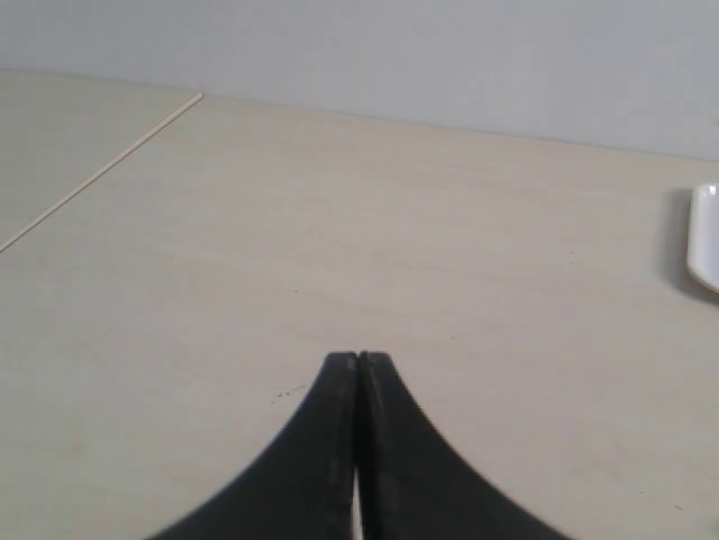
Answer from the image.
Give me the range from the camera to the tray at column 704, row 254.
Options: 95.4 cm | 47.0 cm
47.0 cm
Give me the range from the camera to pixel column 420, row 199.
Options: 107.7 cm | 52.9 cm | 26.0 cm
52.9 cm
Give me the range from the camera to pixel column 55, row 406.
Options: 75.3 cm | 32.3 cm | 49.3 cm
32.3 cm
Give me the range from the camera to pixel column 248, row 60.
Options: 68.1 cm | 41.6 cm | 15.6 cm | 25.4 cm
68.1 cm
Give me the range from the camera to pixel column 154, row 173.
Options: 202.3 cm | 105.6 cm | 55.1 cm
55.1 cm
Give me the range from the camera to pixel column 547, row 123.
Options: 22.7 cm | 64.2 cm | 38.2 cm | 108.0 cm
64.2 cm
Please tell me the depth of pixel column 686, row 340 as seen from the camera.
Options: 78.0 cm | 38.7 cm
38.7 cm
